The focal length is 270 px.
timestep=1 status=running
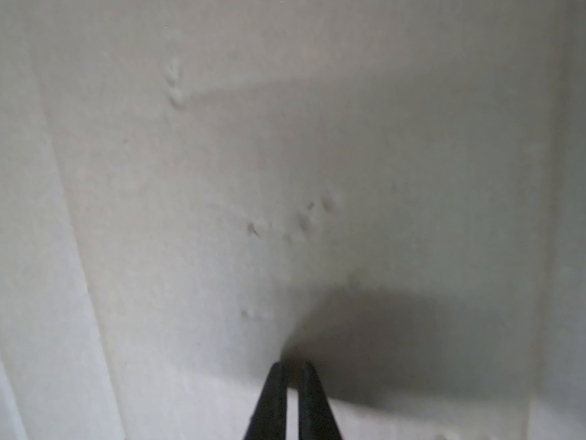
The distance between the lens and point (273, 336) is 10 cm.
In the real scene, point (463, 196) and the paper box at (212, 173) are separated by 8 cm, point to point.
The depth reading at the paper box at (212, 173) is 9 cm.
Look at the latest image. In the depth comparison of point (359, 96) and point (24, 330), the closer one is point (359, 96).
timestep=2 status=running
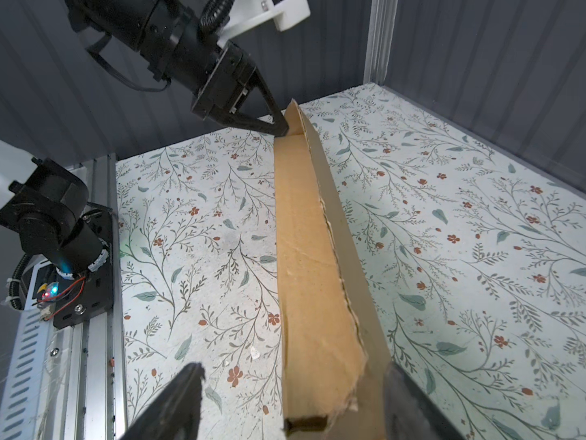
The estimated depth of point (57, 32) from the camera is 48 cm.
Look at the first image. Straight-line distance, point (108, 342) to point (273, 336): 7 cm.
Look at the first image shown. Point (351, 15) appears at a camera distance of 7 cm.
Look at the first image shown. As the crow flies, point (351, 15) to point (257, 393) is 12 cm.
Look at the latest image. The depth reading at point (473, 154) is 54 cm.
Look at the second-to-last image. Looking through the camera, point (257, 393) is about 10 cm away.
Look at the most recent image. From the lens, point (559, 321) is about 32 cm away.
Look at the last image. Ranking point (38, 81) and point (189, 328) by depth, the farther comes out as point (38, 81).
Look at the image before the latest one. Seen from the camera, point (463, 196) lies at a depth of 8 cm.
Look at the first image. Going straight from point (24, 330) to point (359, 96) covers 16 cm.
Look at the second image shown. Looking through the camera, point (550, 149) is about 51 cm away.
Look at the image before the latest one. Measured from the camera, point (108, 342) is 11 cm away.
